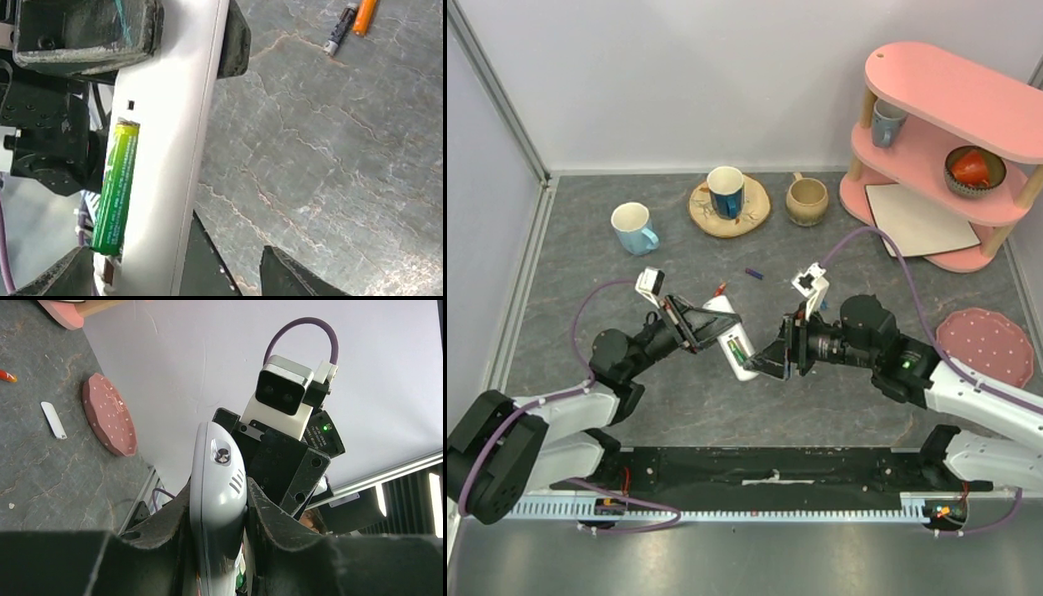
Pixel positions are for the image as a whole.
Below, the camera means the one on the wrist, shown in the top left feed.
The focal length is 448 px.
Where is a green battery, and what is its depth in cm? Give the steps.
Location: (113, 187)
Edge pixels: (105, 253), (128, 123)
Span in the image = sqrt((128 - 105)^2 + (253 - 123)^2) = 132 px
True span ≈ 4.3 cm
Distance from the camera = focal length * true span / span in the image = 448 * 4.3 / 132 = 14.6 cm
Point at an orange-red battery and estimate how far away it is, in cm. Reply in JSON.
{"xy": [368, 6], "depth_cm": 34.3}
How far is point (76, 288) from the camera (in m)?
0.122
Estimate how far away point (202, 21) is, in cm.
11.8
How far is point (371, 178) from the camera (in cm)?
31.8
